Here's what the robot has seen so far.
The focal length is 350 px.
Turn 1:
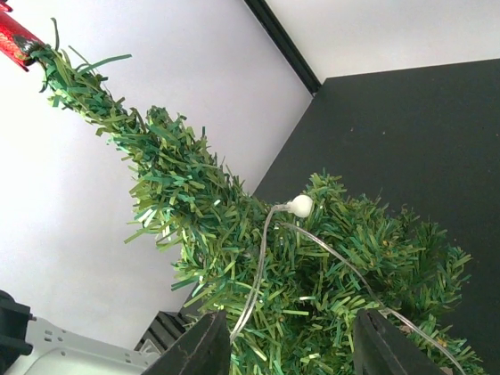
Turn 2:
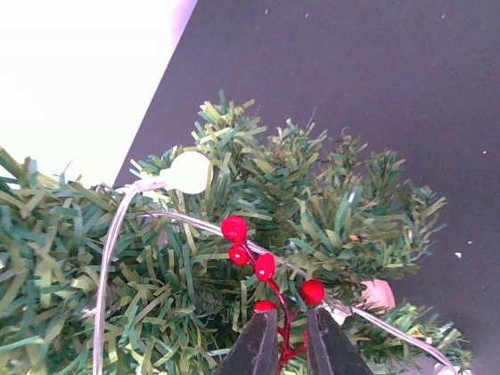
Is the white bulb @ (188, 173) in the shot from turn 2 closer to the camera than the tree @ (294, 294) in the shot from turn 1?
Yes.
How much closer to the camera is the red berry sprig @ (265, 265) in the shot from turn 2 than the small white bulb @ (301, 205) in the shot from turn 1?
129 mm.
